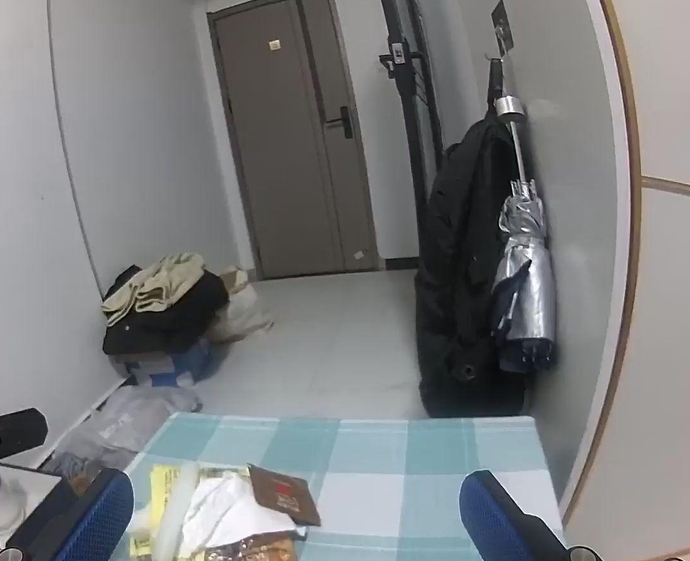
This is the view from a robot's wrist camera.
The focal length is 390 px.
[request] Looking at this photo, is point column 40, row 194 farther from the camera than point column 258, row 363?
1. Yes
2. No
[reply] 2
[request] From this vantage point, how far off is point column 561, row 143?
1. 26.7 inches
2. 13.1 inches
3. 18.7 inches
4. 38.1 inches
[reply] 2
[request] Estimate the camera's range to point column 46, row 325.
1. 36.6 inches
2. 26.1 inches
[reply] 1
[request] So how far away from us is point column 258, row 433 in this picture?
1. 21.2 inches
2. 13.9 inches
[reply] 2
[request] Point column 303, row 272 vs point column 598, row 409: is the first one nearer the camera?
1. Yes
2. No
[reply] 2
[request] Point column 40, row 194 from point column 46, row 325, distance?
1. 10.7 inches
2. 6.9 inches
3. 16.6 inches
[reply] 3
